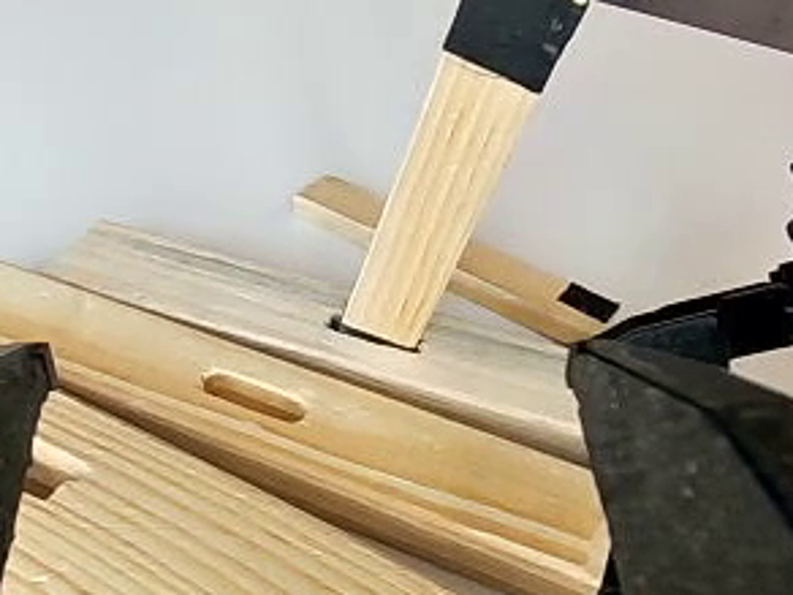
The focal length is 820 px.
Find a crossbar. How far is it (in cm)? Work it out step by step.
Position in the image: (438, 186)
Edges: (413, 131), (504, 167)
Size in the image = sqrt((504 - 413)^2 + (167 - 131)^2) = 98 px
Physical size ≈ 2.7 cm
Depth = focal length * physical size / size in the image = 820 * 2.7 / 98 = 22.6 cm
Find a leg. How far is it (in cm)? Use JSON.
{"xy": [207, 308], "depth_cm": 27.8}
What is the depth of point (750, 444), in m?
0.066
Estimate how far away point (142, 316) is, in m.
0.258
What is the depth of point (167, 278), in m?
0.288
